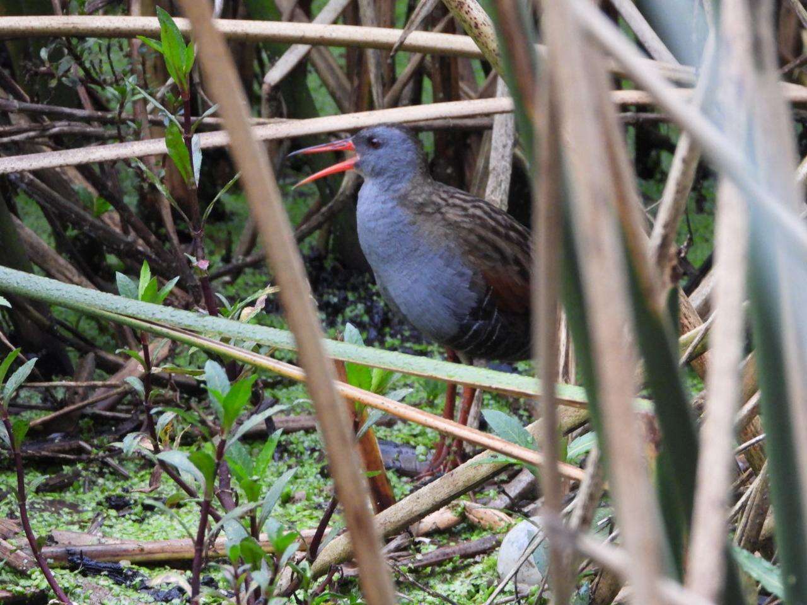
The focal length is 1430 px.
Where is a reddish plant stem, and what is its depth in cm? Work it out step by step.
Location: (195, 206)
Edge pixels: (188, 77), (207, 312)
Size in the image = √((207 − 188)² + (312 − 77)²) = 236 px
Physical size ≈ 10.0 cm
Depth = focal length × physical size ÷ size in the image = 1430 × 10.0 ÷ 236 = 60.6 cm
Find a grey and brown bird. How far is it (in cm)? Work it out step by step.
Location: (437, 253)
Edge pixels: (360, 132), (507, 360)
Size in the image = √((507 − 360)² + (360 − 132)²) = 271 px
Physical size ≈ 14.7 cm
Depth = focal length × physical size ÷ size in the image = 1430 × 14.7 ÷ 271 = 77.6 cm
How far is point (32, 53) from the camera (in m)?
0.82
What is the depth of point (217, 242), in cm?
95.5
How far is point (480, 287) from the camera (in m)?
0.76
